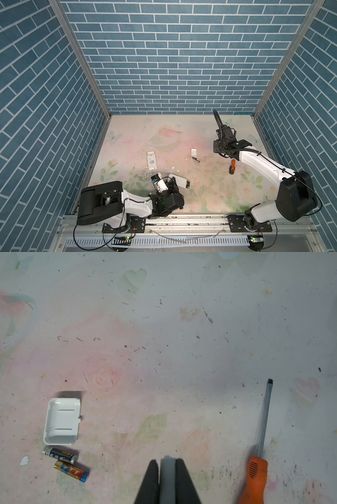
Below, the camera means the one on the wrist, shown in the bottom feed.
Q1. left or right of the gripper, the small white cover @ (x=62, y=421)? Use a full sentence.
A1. With the gripper as reference, the small white cover @ (x=62, y=421) sits to the left.

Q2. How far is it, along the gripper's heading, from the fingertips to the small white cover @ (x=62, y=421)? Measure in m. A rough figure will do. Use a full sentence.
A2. Along where the gripper points, the separation between its tips and the small white cover @ (x=62, y=421) is 0.11 meters.

